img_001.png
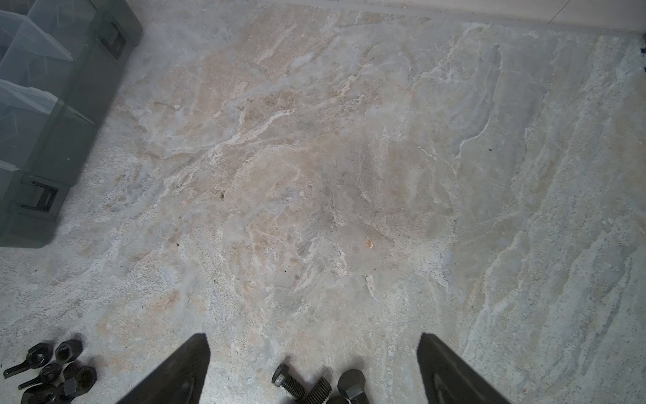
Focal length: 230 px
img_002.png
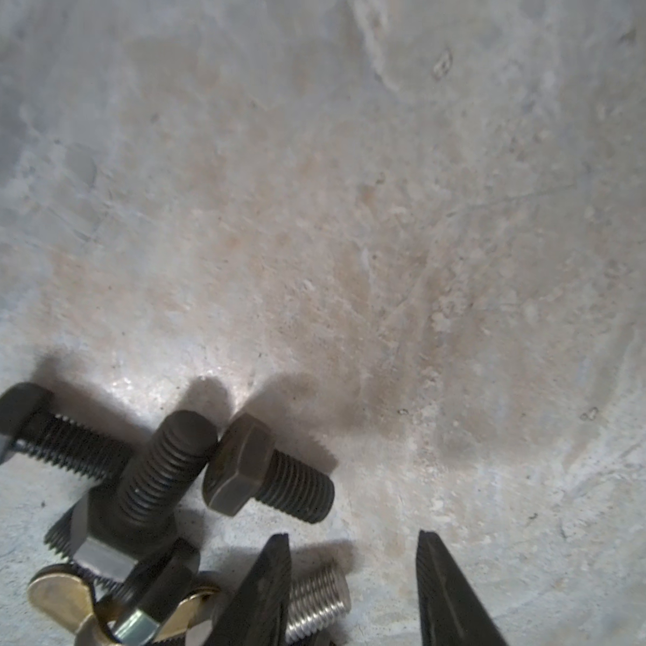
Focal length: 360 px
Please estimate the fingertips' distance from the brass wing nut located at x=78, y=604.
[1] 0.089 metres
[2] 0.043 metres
1
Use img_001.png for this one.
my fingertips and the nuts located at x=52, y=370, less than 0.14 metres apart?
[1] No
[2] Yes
1
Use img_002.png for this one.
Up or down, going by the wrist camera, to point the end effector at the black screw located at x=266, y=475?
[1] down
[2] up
2
